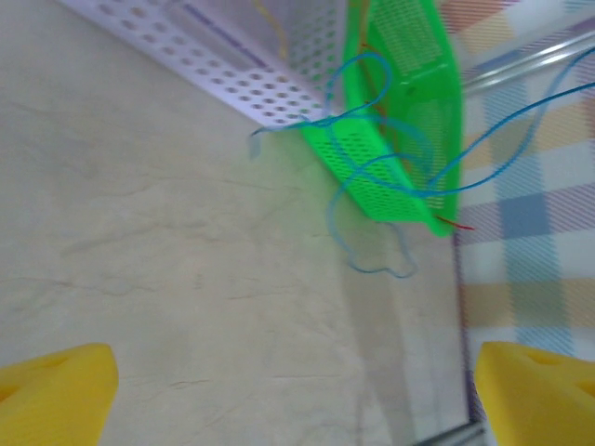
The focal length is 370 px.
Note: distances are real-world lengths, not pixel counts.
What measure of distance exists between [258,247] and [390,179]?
0.519 feet

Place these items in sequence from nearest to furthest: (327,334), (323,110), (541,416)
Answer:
(541,416) < (323,110) < (327,334)

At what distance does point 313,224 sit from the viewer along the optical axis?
39.6 cm

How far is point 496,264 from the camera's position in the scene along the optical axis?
753 millimetres

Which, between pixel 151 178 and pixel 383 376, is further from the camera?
pixel 383 376

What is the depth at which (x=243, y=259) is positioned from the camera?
0.313 meters

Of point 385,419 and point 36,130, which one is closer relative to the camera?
point 36,130

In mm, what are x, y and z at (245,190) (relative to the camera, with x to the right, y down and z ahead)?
(-42, -31, 328)

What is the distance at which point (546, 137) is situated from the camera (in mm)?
747

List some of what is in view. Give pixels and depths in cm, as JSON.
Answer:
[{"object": "green basket", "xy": [408, 139], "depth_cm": 57.3}]

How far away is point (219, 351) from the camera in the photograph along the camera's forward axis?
0.279 meters

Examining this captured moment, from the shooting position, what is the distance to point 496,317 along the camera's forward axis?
2.394 feet

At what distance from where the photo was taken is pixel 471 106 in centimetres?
86.7

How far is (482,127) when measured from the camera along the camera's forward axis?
2.754ft

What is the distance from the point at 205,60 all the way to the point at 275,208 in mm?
144

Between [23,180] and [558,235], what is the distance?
825 millimetres

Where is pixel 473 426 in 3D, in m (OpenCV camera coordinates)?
(0.330, 0.367, 0.657)

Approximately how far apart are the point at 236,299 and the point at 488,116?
794mm
